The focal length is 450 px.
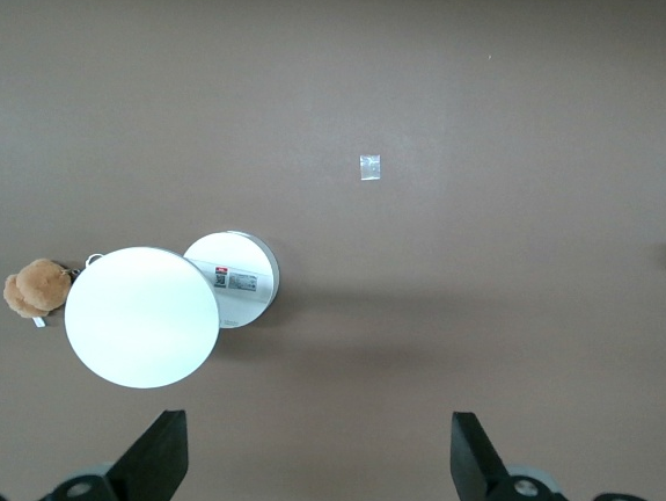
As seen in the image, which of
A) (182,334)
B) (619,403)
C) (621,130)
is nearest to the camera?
(182,334)

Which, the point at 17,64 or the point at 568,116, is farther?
the point at 17,64

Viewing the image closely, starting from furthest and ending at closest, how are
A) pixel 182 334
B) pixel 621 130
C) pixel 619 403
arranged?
pixel 619 403 > pixel 621 130 > pixel 182 334

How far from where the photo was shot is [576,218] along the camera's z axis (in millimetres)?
547

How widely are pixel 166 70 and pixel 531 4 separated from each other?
44.9 cm

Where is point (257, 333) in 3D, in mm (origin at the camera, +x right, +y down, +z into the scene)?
(-98, 108, 587)

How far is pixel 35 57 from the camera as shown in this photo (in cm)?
56.7

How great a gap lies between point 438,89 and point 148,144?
1.200ft

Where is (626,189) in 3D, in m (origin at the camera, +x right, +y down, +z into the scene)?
(0.363, -0.075, 0.539)

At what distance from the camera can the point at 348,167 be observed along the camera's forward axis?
55.8 cm

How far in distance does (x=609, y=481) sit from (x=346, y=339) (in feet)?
1.313

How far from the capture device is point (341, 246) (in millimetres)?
569

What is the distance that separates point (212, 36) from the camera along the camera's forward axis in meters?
0.551

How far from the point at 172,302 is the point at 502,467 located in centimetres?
30.7

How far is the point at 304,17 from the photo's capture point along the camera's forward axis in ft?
1.780

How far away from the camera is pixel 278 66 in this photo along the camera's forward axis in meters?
0.550

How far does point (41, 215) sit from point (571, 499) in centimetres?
79.3

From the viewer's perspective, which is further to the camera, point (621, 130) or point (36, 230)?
point (36, 230)

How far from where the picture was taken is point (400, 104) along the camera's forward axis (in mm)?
546

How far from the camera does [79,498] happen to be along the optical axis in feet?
0.333

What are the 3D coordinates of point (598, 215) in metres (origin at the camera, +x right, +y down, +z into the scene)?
(0.330, -0.044, 0.545)

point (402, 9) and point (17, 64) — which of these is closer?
point (402, 9)

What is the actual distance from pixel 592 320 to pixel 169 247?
54.9 cm
